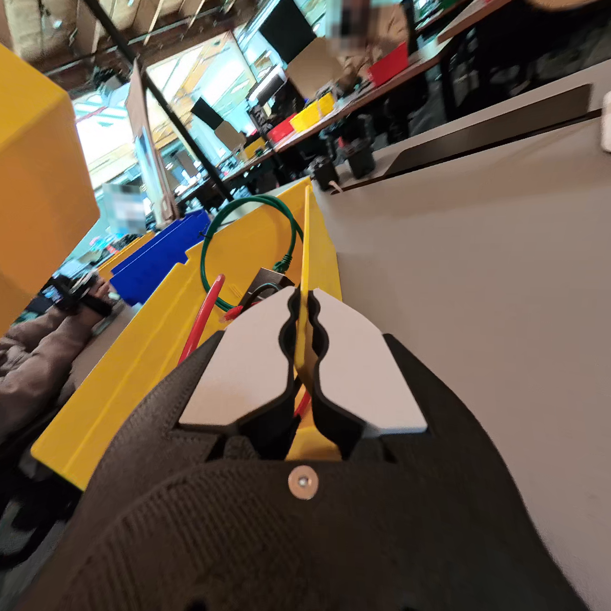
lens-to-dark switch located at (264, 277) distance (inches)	9.4
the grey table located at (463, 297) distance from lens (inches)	8.2
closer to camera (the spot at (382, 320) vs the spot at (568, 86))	spot at (382, 320)
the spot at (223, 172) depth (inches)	169.2
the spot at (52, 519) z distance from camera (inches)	25.5
